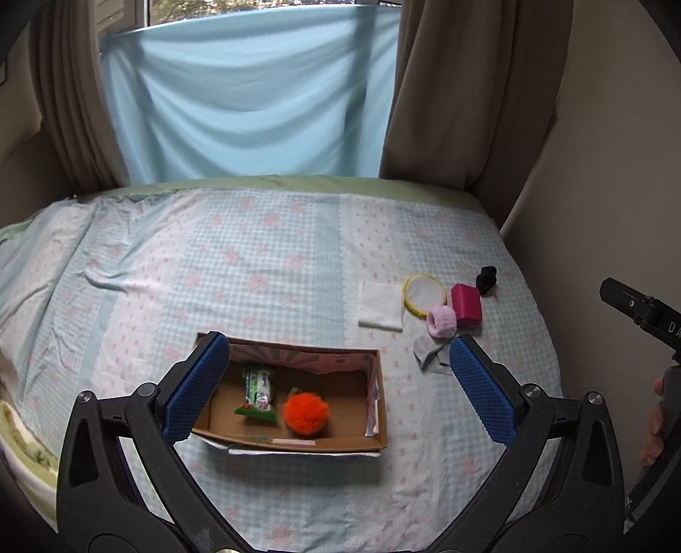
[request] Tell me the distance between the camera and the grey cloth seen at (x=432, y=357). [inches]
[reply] 19.4 inches
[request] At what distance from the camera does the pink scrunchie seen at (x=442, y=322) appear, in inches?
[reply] 19.5 inches
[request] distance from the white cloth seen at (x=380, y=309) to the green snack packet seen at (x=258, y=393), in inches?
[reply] 12.2 inches
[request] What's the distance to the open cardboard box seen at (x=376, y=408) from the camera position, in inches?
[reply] 14.0 inches
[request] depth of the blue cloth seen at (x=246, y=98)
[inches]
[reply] 32.3 inches
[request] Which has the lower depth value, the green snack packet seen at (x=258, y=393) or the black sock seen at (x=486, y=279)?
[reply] the green snack packet
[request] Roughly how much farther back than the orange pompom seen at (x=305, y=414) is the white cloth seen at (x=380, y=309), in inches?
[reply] 7.9 inches
